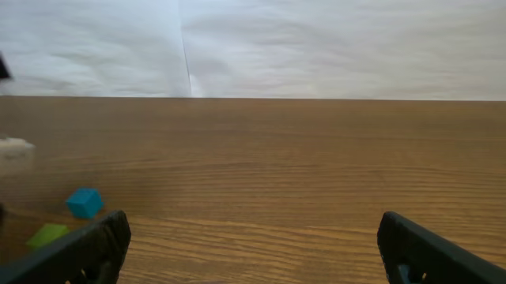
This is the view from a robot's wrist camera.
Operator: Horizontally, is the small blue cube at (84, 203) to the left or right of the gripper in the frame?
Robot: left
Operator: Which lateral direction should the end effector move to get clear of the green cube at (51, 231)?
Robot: right
